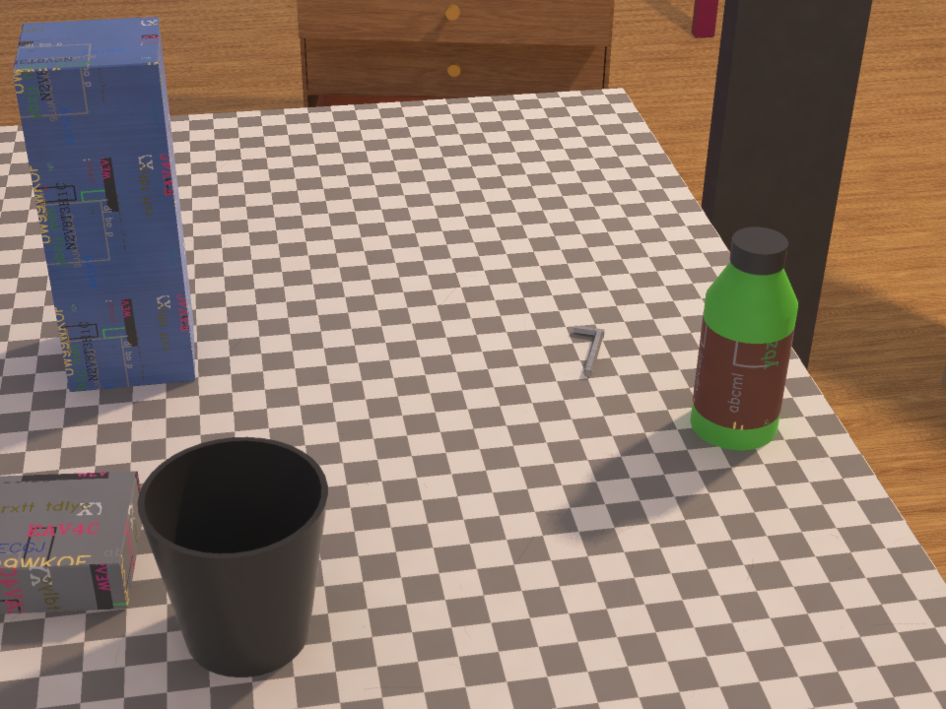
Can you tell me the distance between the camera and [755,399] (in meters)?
0.801

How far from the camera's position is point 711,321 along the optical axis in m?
0.789

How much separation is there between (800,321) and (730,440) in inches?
62.70

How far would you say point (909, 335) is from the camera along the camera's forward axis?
8.576ft

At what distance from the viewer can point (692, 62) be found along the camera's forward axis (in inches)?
144.09

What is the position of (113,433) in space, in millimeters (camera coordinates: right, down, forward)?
(-208, 46, 827)

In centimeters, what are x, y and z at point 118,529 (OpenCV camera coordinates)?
(-17.7, 8.7, 71.2)

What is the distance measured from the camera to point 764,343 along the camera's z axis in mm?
780

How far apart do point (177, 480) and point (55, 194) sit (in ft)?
0.678

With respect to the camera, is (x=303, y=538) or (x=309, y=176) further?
(x=309, y=176)

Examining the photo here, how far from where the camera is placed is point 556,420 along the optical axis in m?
0.842

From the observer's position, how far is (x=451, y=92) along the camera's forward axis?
275.0cm

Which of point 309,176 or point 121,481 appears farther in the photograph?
point 309,176

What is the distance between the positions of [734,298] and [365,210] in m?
0.365

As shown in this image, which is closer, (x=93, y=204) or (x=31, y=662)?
(x=31, y=662)

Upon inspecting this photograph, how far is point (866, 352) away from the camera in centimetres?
256.7

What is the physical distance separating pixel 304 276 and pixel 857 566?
1.394ft
